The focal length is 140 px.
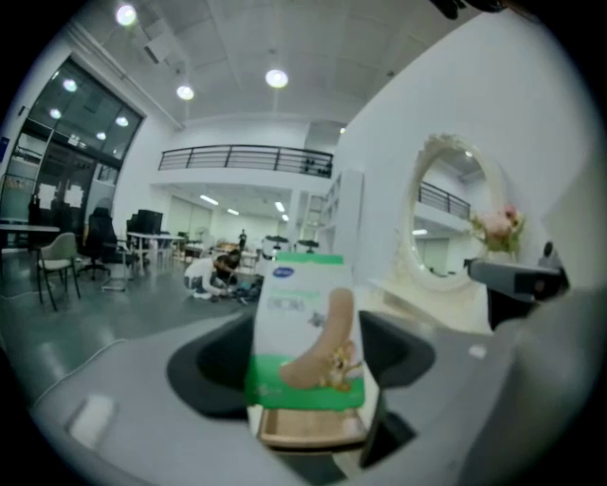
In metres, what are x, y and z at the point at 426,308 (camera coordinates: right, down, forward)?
(0.423, 0.229, 0.379)

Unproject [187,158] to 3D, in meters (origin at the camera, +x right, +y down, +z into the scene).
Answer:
(-3.728, -2.714, 3.396)

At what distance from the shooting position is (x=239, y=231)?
23.117ft

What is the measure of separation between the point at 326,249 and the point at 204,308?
6.103ft

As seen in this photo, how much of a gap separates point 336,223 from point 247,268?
3.02m

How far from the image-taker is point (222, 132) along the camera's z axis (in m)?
3.57

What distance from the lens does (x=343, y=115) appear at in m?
3.44

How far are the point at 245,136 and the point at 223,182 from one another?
5.705ft

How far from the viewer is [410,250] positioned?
2.079ft

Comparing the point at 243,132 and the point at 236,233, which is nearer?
the point at 243,132

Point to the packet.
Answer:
(308, 333)

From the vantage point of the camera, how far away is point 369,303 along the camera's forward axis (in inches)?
25.26

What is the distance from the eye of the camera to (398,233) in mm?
727

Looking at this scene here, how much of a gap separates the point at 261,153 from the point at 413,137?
3.91 metres

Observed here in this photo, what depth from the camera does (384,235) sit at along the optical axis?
0.99m

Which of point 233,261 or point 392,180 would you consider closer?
point 392,180

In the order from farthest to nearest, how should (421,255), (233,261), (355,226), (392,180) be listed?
1. (233,261)
2. (355,226)
3. (392,180)
4. (421,255)

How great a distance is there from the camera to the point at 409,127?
699mm
